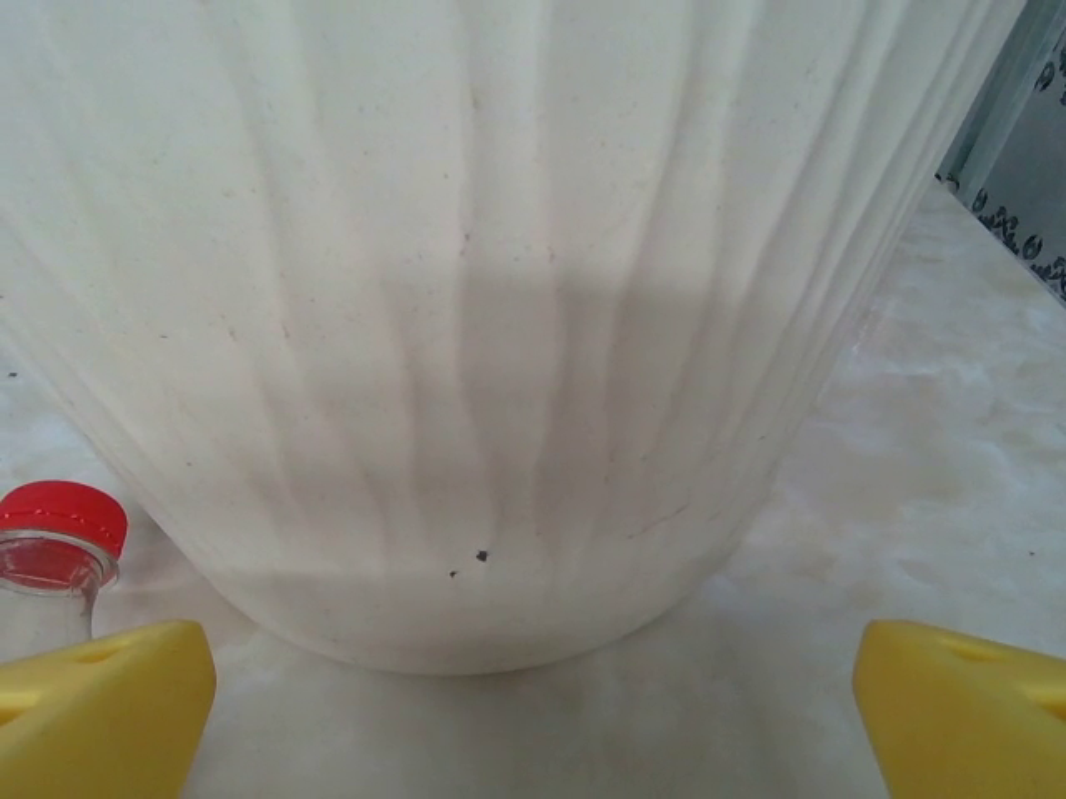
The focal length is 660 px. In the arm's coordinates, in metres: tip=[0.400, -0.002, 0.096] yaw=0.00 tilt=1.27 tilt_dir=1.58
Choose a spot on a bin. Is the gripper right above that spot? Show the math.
Bin: at (500, 300)
Where the gripper would land: below the picture
Error right in the picture: about -0.004 m
Error up in the picture: about 0.021 m
Picture right, in the arm's axes = (cos(yaw), sin(yaw)) = (cos(0.00), sin(0.00)) = (1.000, 0.000)
Picture up, in the arm's axes = (-sin(yaw), cos(yaw)) = (0.000, 1.000)
Move = error right * picture right + error up * picture up = -0.004 * (1.000, 0.000) + 0.021 * (0.000, 1.000) = (-0.004, 0.021) m
Target = tip + move = (0.400, -0.002) + (-0.004, 0.021) = (0.396, 0.019) m
Length of the move = sqrt((-0.004)^2 + 0.021^2) = 0.021 m
Lined up (within 0.02 m)? 0.021 >= 0.02, so no
